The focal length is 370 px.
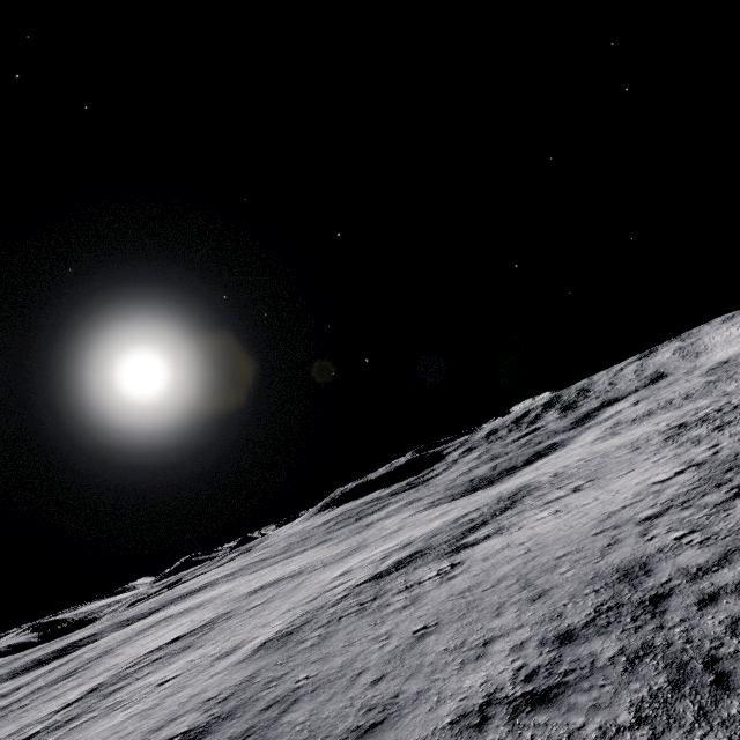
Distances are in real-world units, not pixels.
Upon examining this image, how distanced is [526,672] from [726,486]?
1041 cm

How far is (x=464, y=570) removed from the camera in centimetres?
1600

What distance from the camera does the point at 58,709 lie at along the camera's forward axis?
2491 cm

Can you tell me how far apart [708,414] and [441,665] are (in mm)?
31194

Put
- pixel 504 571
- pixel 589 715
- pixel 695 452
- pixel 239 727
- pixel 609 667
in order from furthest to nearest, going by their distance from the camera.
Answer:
pixel 695 452, pixel 504 571, pixel 239 727, pixel 609 667, pixel 589 715

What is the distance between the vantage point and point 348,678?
11.1 metres

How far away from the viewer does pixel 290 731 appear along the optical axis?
9.74 meters

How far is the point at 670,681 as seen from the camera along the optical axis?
6230mm

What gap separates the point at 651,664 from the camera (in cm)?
673

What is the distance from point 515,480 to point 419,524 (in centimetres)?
1252

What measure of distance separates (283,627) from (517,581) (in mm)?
14001

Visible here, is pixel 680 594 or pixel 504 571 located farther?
pixel 504 571

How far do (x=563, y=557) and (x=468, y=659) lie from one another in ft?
18.0

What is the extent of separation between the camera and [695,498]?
12.8 m

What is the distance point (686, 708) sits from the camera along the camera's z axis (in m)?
5.68

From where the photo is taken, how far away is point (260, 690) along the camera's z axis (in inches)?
514

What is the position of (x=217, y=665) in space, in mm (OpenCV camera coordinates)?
(-7609, 14784, 18516)

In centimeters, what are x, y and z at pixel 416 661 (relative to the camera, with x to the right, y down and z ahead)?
(131, 816, 1034)

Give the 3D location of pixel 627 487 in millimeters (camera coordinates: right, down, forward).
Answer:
(12266, 5595, 17641)

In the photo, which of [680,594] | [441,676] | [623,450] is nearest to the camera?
[680,594]

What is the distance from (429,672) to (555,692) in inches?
142

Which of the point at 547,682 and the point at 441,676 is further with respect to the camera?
the point at 441,676

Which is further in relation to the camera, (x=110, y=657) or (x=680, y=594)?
(x=110, y=657)
